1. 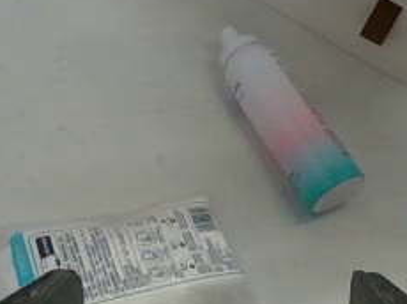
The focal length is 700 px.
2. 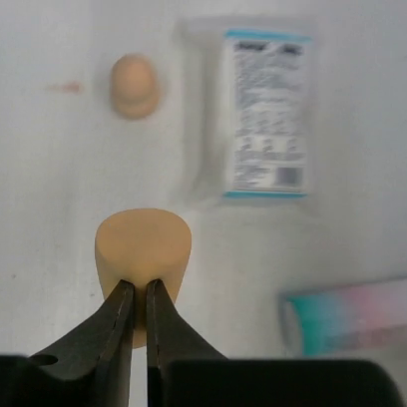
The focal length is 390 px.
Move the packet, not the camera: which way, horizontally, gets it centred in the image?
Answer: Left
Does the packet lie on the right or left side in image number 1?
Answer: Left
